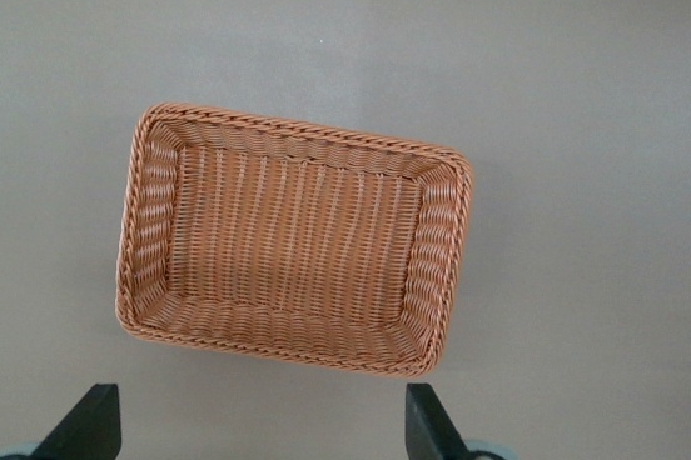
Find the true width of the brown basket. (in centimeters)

34.1 centimetres.

